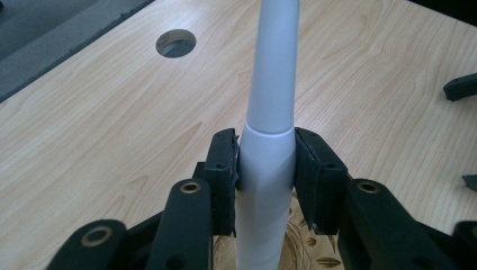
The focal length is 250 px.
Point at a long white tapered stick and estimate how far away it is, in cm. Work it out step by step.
Pixel: (267, 143)
Opposite edges: (243, 132), (294, 137)
Size in pixels = √((294 − 243)² + (137 − 132)²) = 51 px
Actual size ≈ 1.8 cm
Distance = focal length × actual size / size in pixels = 250 × 1.8 / 51 = 8.8 cm
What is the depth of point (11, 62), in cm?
106.9
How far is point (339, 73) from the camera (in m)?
0.271
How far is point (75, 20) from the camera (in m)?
1.177
